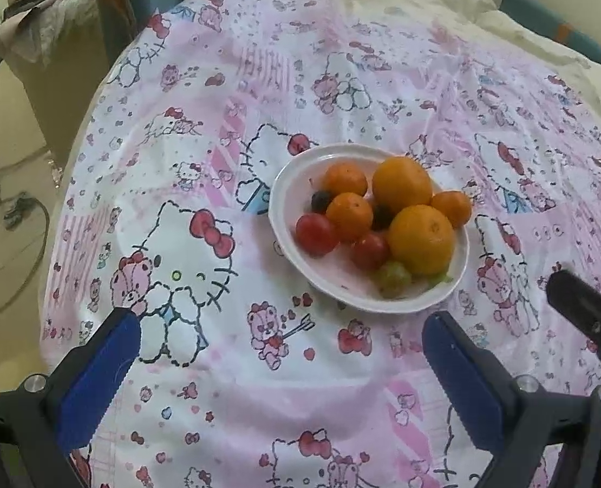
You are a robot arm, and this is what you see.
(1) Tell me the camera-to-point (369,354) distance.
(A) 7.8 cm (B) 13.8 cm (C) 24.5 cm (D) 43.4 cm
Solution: (C) 24.5 cm
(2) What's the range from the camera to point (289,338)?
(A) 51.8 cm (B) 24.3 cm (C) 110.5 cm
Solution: (B) 24.3 cm
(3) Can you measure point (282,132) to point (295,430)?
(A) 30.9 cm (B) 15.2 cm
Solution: (A) 30.9 cm
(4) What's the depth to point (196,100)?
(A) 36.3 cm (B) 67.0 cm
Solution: (A) 36.3 cm
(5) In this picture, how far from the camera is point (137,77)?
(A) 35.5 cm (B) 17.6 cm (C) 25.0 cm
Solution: (A) 35.5 cm
